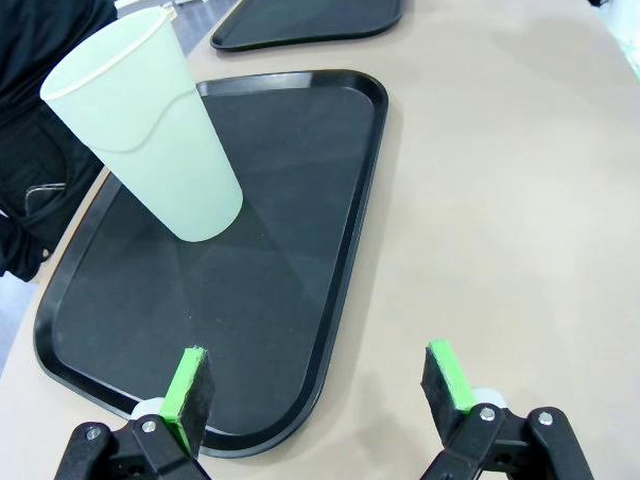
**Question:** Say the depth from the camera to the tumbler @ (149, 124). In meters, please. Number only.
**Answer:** 0.189

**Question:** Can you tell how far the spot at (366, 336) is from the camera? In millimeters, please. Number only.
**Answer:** 219

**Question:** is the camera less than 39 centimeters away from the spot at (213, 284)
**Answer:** Yep

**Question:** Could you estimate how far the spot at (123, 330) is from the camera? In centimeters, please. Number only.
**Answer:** 25.2

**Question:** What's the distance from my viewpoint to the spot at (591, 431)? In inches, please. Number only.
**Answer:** 6.1

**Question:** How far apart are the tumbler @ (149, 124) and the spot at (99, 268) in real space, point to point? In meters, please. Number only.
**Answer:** 0.164

